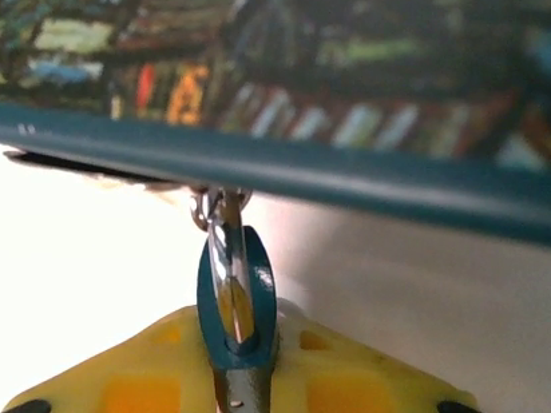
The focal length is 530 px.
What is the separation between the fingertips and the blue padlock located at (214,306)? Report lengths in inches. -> Approx. 1.2 in
